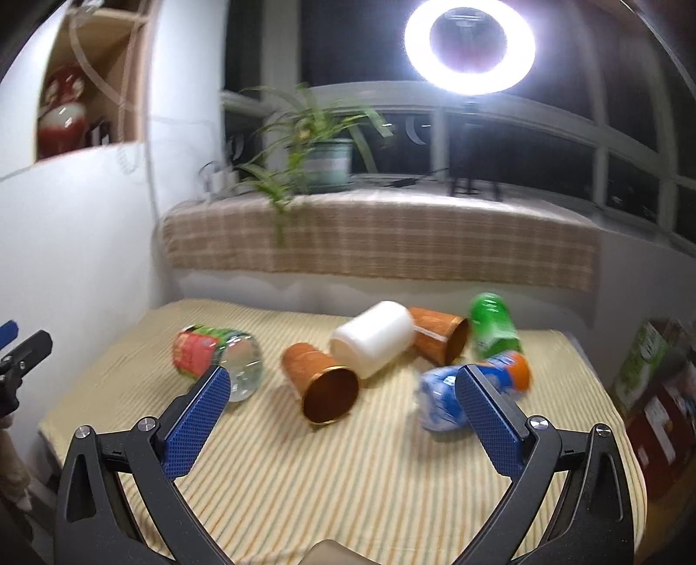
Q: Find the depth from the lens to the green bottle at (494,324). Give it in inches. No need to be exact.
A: roughly 13 inches
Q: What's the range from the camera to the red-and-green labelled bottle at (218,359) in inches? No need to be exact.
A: roughly 10 inches
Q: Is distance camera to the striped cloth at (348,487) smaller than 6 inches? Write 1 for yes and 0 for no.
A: 0
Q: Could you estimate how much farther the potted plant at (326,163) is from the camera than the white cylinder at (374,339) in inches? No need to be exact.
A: roughly 8 inches
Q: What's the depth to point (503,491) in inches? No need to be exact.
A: roughly 6 inches
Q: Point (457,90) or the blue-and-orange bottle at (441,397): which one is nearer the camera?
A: the blue-and-orange bottle at (441,397)
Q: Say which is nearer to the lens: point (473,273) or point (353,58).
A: point (473,273)
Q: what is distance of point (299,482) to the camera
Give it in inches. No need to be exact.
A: roughly 8 inches
